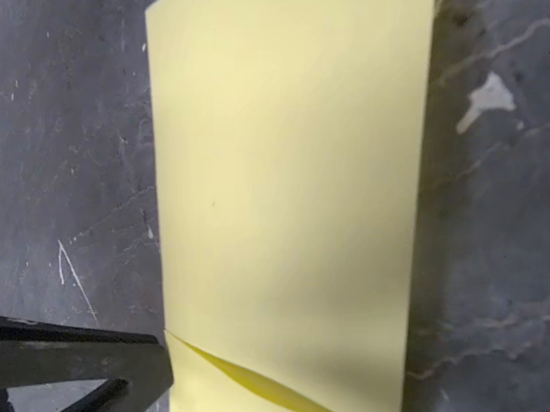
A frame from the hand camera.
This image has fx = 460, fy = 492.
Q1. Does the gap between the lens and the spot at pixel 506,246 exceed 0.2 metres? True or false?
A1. False

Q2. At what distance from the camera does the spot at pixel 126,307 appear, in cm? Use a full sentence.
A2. The distance from the camera to the spot at pixel 126,307 is 21.2 centimetres.

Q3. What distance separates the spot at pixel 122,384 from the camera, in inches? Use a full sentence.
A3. In camera coordinates, the spot at pixel 122,384 has a depth of 6.2 inches.

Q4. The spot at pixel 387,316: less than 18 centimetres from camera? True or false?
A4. True

